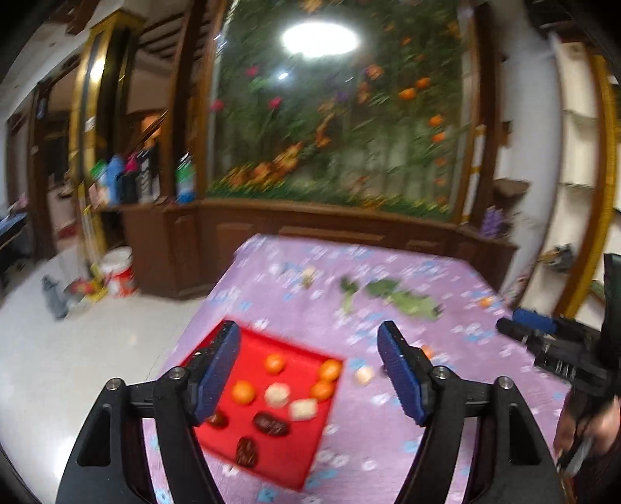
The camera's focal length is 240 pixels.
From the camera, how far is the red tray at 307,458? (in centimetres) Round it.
Estimated at 23 cm.
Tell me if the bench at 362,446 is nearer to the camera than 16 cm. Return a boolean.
False
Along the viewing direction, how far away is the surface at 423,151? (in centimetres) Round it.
Close to 135 cm.
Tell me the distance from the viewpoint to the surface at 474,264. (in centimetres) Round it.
About 144 cm.
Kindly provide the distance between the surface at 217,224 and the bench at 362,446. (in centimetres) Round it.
Straight line: 150 cm.
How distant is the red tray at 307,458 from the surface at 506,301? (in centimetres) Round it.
Estimated: 178 cm.
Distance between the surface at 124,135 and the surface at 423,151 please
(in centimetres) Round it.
It's about 240 cm.
